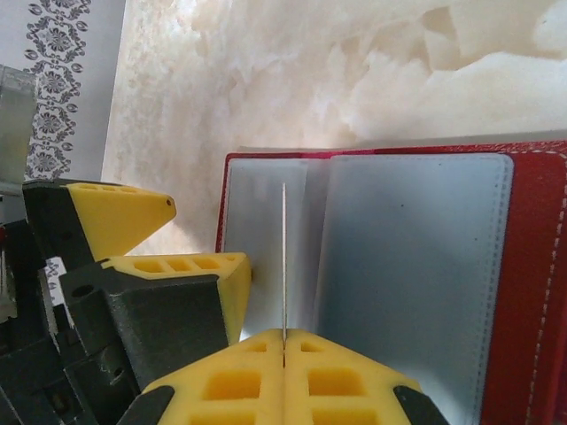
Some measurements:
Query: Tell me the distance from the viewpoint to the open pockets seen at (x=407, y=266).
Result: It's 0.104 m away.
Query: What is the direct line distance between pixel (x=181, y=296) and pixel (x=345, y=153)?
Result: Just about 0.080 m.
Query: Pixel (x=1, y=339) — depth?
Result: Around 0.115 m.
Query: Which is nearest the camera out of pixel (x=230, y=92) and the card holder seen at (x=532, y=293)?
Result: It looks like the card holder seen at (x=532, y=293) is nearer.
